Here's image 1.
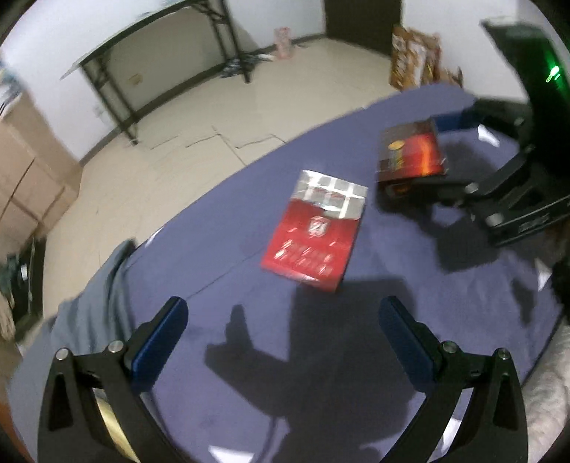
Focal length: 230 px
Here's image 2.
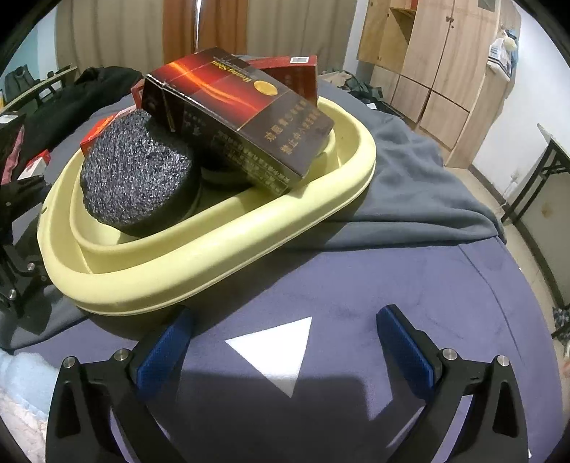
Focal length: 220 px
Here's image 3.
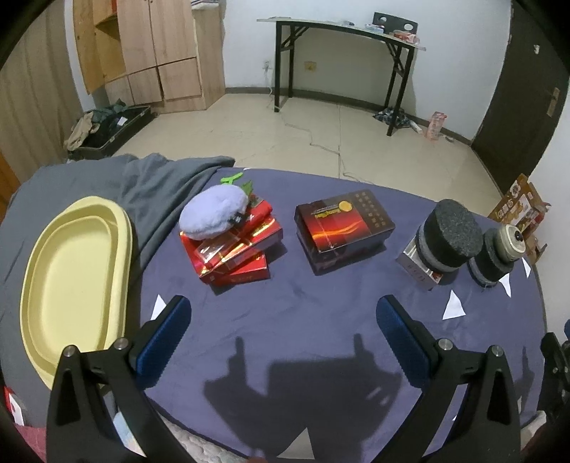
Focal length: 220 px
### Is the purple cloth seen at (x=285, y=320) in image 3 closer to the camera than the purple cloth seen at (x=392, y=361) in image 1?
No

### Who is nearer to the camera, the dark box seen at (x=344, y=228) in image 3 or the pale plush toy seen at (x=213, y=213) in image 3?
The pale plush toy

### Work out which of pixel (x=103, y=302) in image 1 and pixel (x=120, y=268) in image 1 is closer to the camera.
Pixel (x=103, y=302) in image 1

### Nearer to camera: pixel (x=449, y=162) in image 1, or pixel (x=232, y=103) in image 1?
Pixel (x=449, y=162) in image 1

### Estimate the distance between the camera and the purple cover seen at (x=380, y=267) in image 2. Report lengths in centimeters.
12.4 cm

